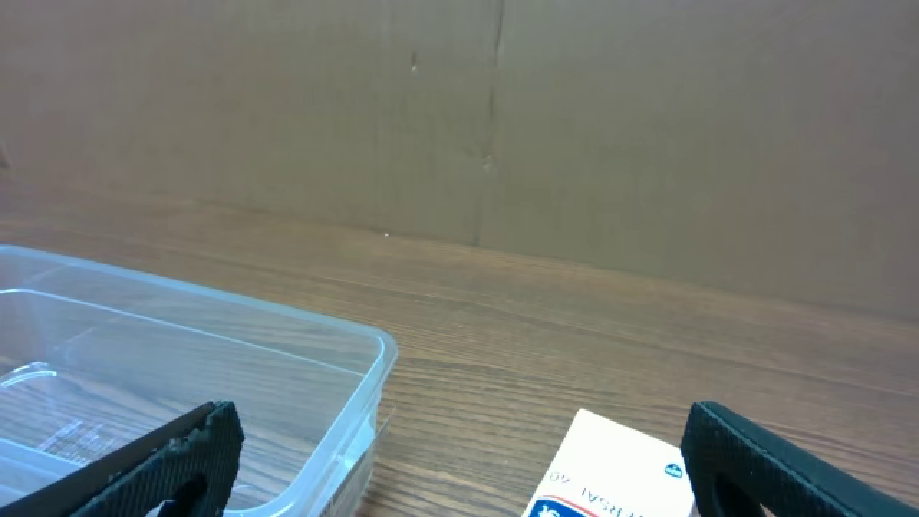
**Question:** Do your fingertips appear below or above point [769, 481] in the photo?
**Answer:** above

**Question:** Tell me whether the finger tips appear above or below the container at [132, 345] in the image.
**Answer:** below

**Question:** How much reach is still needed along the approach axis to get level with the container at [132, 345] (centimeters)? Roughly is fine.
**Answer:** 21

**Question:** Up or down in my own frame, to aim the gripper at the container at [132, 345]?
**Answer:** down

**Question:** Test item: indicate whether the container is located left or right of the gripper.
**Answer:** left

